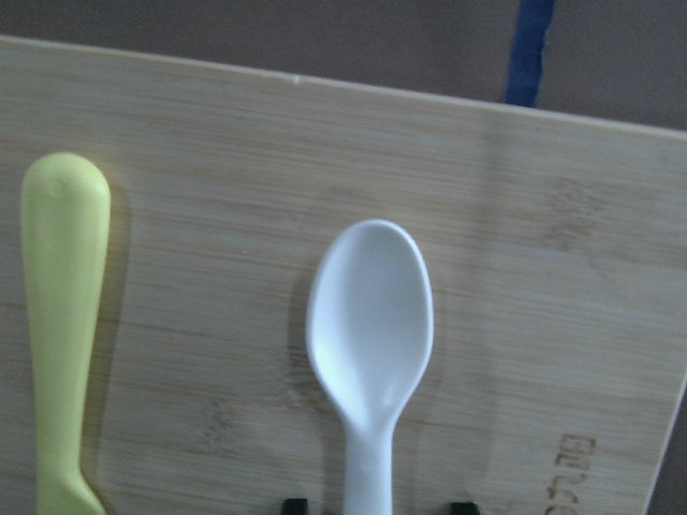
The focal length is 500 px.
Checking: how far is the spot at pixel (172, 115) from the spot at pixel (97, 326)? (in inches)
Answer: 2.5 in
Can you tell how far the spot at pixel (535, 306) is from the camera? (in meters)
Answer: 0.137 m
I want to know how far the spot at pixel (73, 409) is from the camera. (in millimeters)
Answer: 144 mm
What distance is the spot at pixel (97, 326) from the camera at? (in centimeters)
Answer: 14.4 cm
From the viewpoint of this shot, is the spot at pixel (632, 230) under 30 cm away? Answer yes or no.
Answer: yes
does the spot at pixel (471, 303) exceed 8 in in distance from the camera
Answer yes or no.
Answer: no
